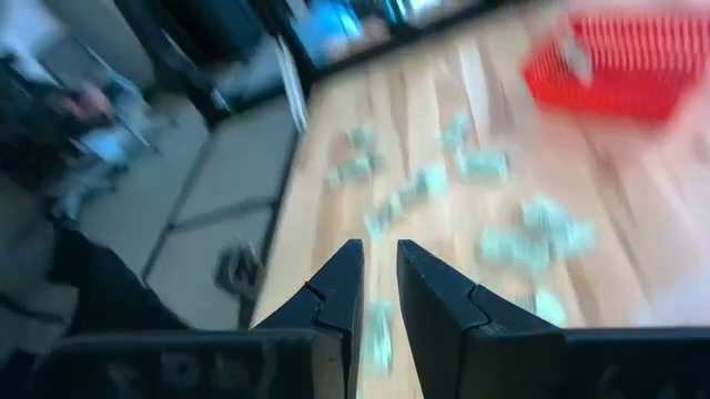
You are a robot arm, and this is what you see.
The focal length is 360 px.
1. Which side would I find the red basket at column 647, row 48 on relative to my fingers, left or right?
Right.
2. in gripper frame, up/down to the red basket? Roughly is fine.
7 centimeters up.
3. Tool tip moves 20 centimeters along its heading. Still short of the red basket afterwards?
Yes.
